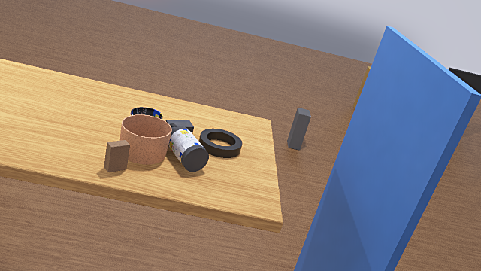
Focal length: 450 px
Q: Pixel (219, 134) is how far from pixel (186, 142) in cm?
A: 19
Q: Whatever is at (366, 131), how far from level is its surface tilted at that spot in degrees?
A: 90
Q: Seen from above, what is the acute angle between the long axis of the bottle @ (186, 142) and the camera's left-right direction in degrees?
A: 60
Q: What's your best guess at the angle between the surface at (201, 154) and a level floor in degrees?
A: 90
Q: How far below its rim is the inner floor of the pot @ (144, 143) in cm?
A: 7
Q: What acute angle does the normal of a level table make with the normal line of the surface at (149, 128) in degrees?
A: 88
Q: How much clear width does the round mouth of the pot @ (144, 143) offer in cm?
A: 11
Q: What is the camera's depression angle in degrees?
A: 25
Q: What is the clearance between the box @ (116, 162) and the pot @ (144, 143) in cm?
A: 2
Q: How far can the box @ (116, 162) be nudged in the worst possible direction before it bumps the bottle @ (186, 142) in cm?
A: 12
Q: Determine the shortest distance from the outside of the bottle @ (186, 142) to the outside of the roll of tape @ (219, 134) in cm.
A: 3
